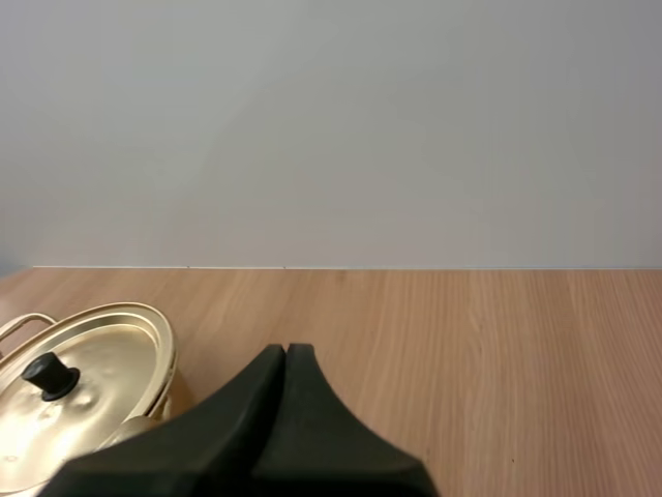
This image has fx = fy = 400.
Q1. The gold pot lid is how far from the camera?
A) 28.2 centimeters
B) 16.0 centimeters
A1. A

